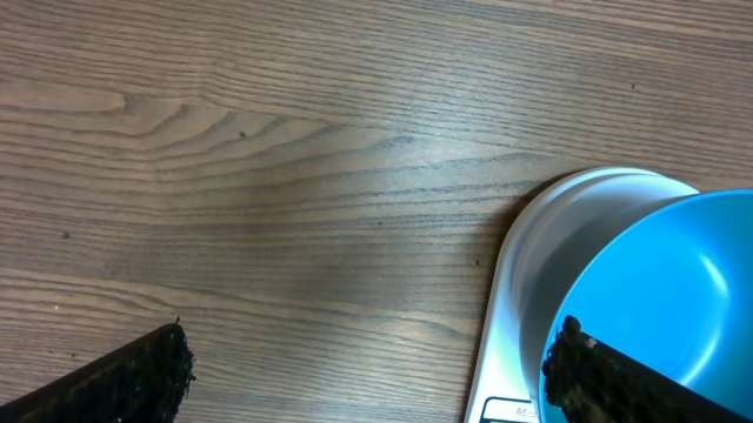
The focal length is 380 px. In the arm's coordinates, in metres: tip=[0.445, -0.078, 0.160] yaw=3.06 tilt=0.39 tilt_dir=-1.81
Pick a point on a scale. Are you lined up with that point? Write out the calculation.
Scale: at (618, 194)
Spot straight below the gripper: (360, 244)
Gap right in the image ≈ 0.136 m
Gap up in the image ≈ 0.036 m
Image right, in the arm's axes = (cos(yaw), sin(yaw)) = (cos(3.06), sin(3.06)) = (-0.997, 0.082)
Image up, in the arm's axes = (-sin(yaw), cos(yaw)) = (-0.082, -0.997)
Move = gap right * image right + gap up * image up = 0.136 * (-0.997, 0.082) + 0.036 * (-0.082, -0.997) = (-0.139, -0.025) m
Target = tip + move = (0.445, -0.078) + (-0.139, -0.025) = (0.306, -0.103) m
Length of the move = sqrt((-0.139)^2 + (-0.025)^2) = 0.141 m
Lined up (within 0.02 m)? 0.141 >= 0.02, so no
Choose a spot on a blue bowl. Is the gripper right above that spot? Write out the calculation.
Blue bowl: at (660, 297)
Spot straight below the gripper: (360, 244)
Gap right in the image ≈ 0.181 m
Gap up in the image ≈ -0.027 m
Image right, in the arm's axes = (cos(yaw), sin(yaw)) = (cos(3.06), sin(3.06)) = (-0.997, 0.082)
Image up, in the arm's axes = (-sin(yaw), cos(yaw)) = (-0.082, -0.997)
Move = gap right * image right + gap up * image up = 0.181 * (-0.997, 0.082) + (-0.027) * (-0.082, -0.997) = (-0.178, 0.042) m
Target = tip + move = (0.445, -0.078) + (-0.178, 0.042) = (0.267, -0.036) m
Length of the move = sqrt((-0.178)^2 + 0.042^2) = 0.183 m
Lined up (within 0.02 m)? 0.183 >= 0.02, so no
